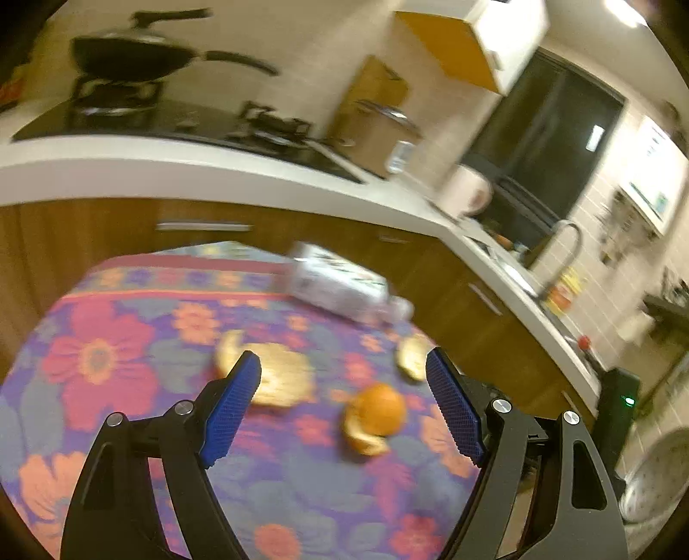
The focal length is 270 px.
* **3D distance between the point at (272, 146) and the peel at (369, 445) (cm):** 51
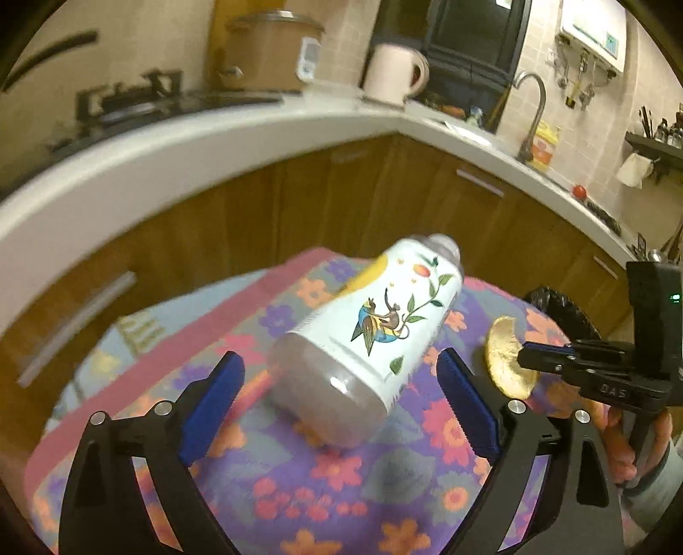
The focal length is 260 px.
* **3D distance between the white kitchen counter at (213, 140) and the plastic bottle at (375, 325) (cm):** 19
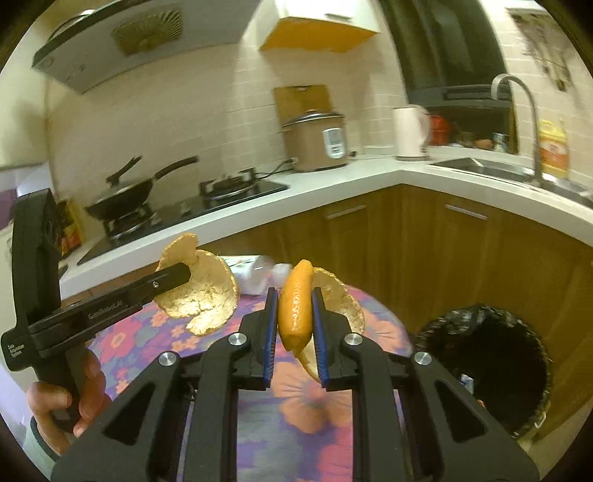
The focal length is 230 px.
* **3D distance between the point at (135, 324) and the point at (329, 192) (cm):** 59
